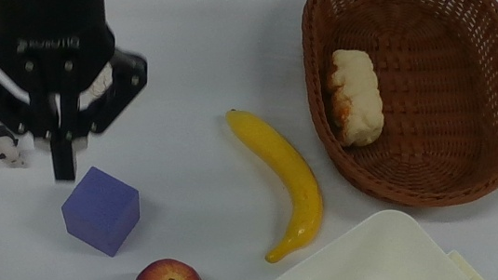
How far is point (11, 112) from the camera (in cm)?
56.0
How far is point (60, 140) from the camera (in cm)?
59.1
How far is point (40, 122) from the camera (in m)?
0.565
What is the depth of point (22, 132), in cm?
57.0
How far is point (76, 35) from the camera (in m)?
0.502
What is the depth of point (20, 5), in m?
0.482
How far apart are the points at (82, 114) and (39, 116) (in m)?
0.031
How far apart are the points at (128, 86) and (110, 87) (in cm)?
2.3
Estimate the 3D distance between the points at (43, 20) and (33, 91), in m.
0.065
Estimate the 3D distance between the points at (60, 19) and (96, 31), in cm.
3.9
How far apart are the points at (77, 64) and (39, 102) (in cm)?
4.0
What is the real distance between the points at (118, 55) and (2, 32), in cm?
7.8
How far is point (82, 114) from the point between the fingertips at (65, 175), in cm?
5.5
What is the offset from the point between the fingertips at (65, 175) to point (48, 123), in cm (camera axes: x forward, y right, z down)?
-4.5, -0.5, -3.1
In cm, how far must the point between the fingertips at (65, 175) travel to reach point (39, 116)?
6.2
